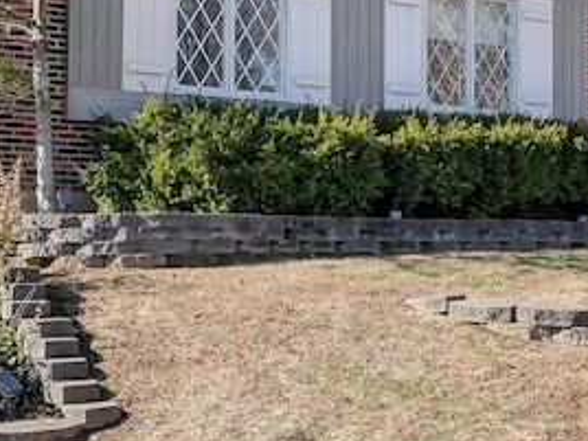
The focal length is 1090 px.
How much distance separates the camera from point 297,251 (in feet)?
30.0

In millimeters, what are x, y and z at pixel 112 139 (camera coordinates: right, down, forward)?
(-1580, -710, 9569)

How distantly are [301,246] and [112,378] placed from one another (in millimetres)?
3476

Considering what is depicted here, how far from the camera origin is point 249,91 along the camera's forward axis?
423 inches

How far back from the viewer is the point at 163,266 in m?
8.49

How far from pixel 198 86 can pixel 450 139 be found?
2472mm

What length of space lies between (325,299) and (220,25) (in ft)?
14.6

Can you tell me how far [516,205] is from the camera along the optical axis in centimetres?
1069

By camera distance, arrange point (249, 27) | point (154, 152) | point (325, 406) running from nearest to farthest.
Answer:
point (325, 406) < point (154, 152) < point (249, 27)

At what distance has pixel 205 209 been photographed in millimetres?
9039

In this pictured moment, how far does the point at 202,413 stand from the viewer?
537 centimetres

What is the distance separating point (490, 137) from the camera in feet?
34.1

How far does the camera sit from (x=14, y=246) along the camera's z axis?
25.9 ft

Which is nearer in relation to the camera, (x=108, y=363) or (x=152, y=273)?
(x=108, y=363)

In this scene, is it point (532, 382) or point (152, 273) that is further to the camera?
point (152, 273)

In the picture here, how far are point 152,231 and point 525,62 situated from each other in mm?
5460

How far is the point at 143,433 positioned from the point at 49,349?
3.30ft

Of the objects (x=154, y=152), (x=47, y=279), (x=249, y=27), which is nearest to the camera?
(x=47, y=279)

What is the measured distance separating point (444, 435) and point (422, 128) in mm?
5897

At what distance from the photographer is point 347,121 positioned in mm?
9888

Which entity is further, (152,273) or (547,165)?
(547,165)

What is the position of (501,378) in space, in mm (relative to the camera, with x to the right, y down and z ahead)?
(1065, 811, 5552)

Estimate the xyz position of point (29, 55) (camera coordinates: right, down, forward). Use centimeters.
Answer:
(-236, -147, 982)
